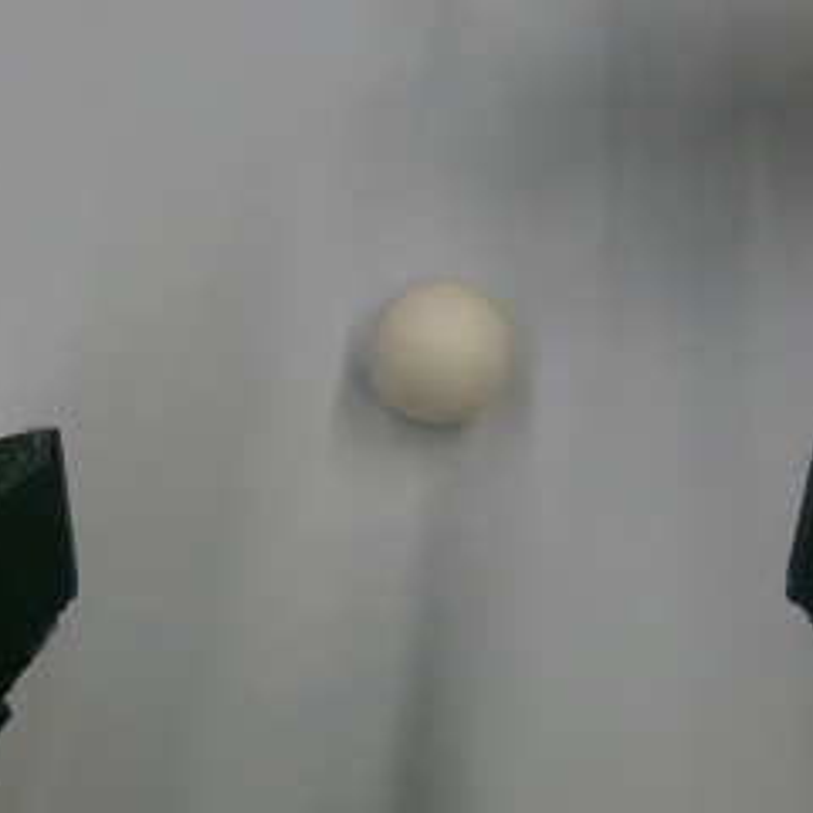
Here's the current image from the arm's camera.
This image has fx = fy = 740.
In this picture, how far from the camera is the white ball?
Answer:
Approximately 19.1 cm
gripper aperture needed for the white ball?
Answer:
Approximately 3.8 cm
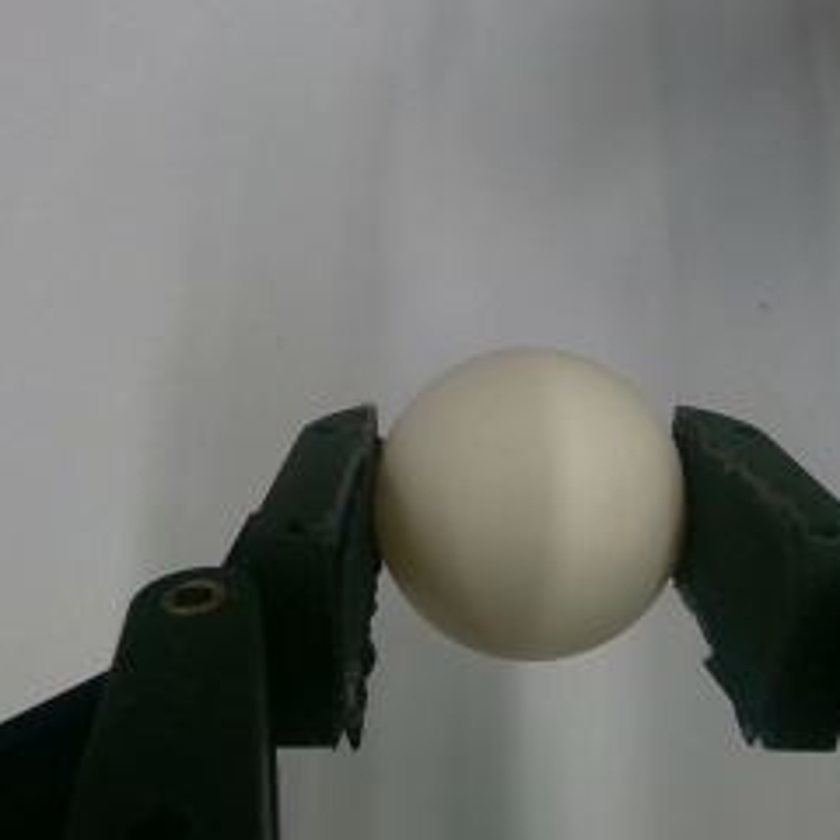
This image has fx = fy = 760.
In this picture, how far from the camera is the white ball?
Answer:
Approximately 7.6 cm
